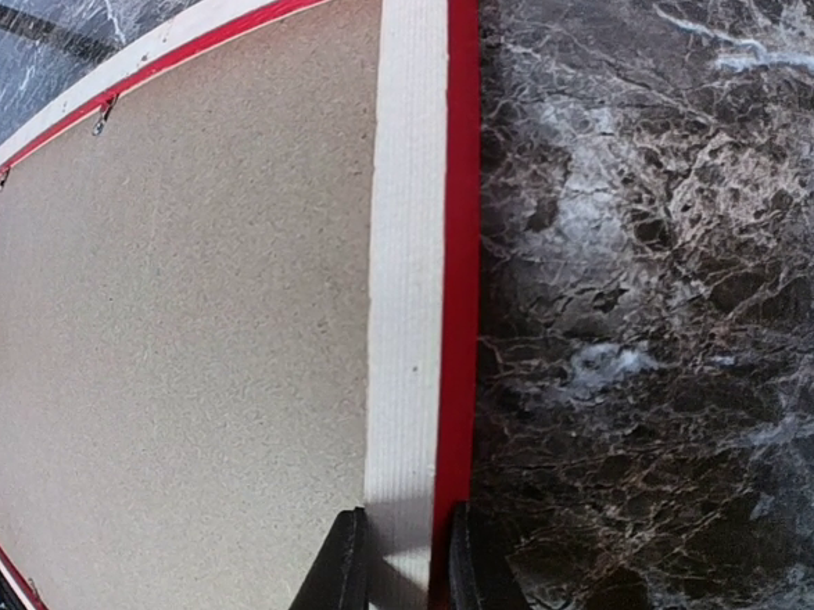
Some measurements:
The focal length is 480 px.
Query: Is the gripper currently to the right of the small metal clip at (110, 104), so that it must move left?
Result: yes
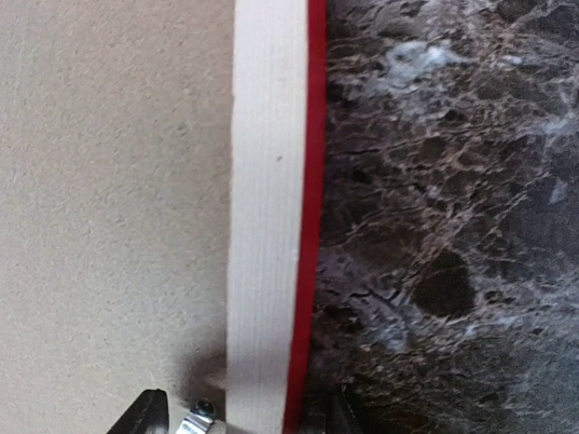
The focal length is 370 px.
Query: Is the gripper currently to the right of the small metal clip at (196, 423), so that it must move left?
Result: yes
